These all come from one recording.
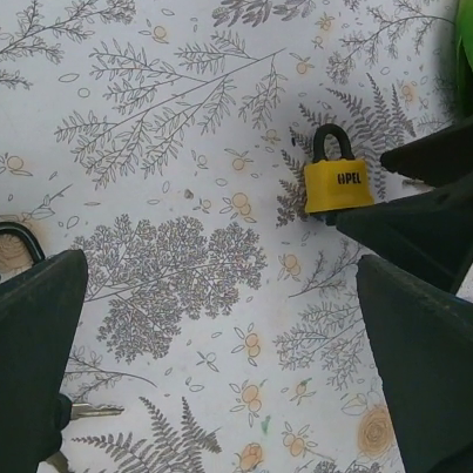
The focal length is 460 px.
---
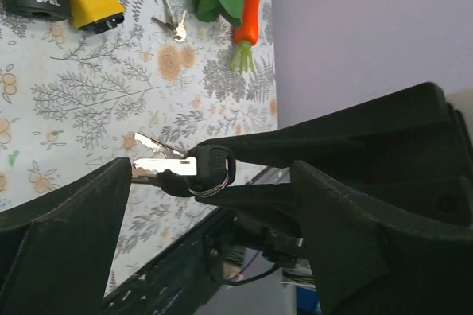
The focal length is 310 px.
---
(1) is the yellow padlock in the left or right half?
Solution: left
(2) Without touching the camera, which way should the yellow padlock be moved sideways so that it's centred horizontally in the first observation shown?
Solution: left
